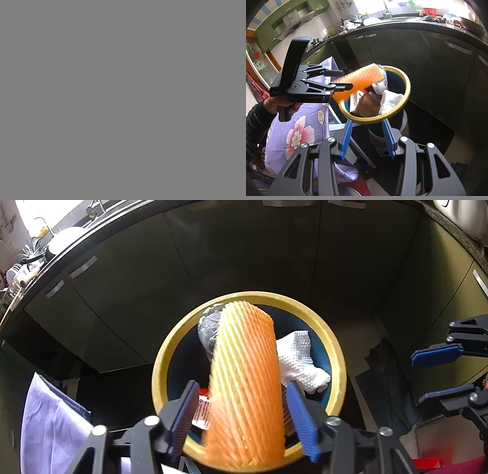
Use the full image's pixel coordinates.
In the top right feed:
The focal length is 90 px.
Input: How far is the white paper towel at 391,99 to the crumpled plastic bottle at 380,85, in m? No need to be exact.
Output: 0.06 m
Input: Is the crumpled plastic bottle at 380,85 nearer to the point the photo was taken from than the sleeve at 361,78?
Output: no
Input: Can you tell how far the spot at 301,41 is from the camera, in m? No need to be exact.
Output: 0.08 m
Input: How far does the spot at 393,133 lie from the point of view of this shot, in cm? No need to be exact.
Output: 9 cm
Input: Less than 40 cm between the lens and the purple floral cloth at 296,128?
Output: yes
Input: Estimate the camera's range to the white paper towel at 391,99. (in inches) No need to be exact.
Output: 10 in
